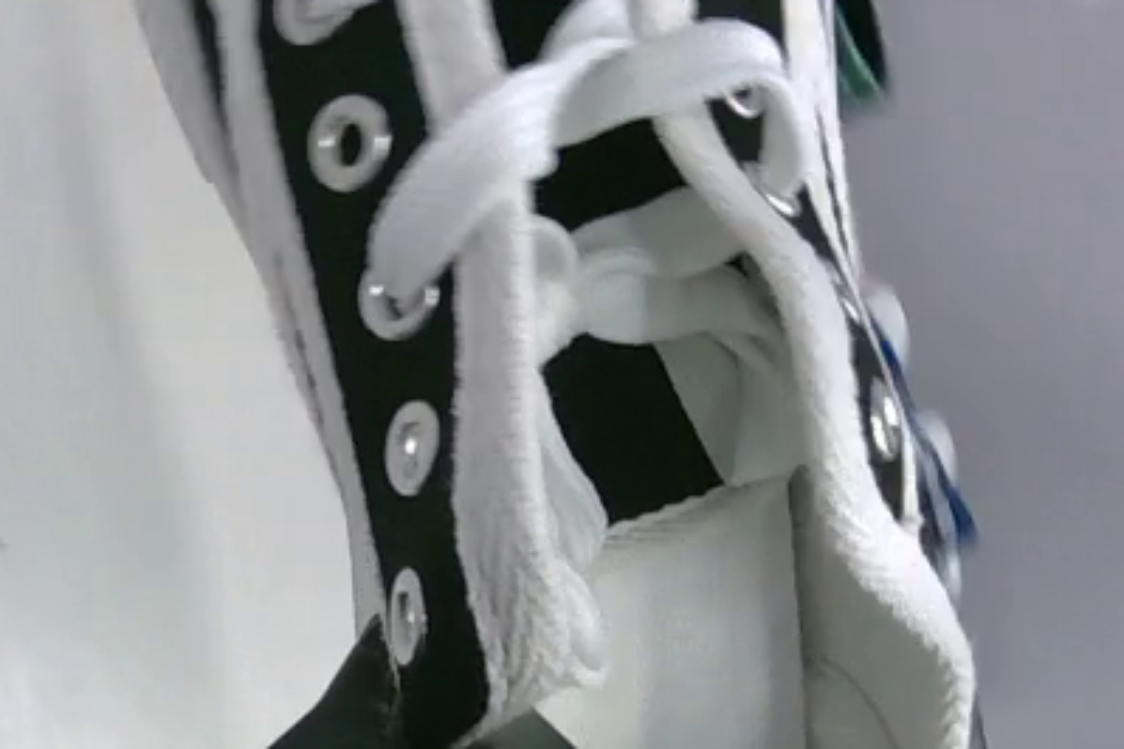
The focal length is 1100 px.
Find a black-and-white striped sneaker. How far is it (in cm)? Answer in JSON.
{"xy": [500, 74], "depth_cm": 9.9}
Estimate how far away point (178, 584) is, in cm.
34.8
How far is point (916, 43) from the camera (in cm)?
79.7
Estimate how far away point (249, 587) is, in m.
0.37
